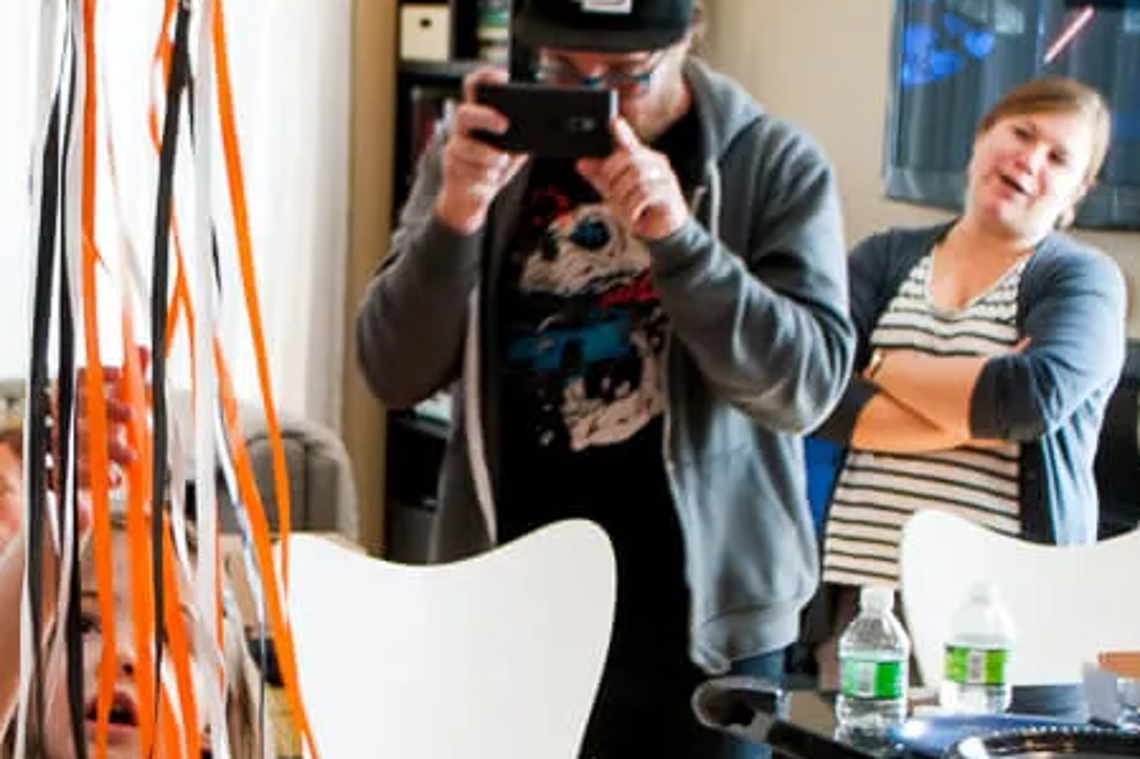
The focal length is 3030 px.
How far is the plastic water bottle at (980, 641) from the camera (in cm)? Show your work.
Edges: (980, 585), (977, 714)
True size: about 11.8 cm
Apparent size = sqrt((980 - 977)^2 + (714 - 585)^2) = 129 px
Depth = focal length * true size / apparent size = 3030 * 11.8 / 129 = 277.2 cm
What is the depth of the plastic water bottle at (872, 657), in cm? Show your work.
Edges: (875, 584), (872, 732)
True size: about 12.6 cm
Apparent size = sqrt((875 - 872)^2 + (732 - 584)^2) = 148 px
Depth = focal length * true size / apparent size = 3030 * 12.6 / 148 = 258.0 cm
